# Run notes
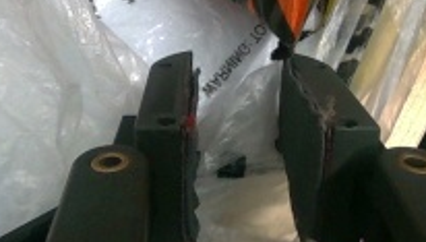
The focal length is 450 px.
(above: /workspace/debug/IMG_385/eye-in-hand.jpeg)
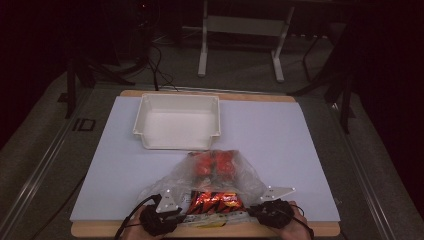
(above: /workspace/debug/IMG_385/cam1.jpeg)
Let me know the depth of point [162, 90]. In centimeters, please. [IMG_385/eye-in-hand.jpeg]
9.1
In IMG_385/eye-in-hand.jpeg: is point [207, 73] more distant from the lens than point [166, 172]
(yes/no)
Yes
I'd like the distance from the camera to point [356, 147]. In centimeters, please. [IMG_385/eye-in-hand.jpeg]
7.5
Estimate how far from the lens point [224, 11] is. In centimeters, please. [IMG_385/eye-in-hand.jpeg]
13.0
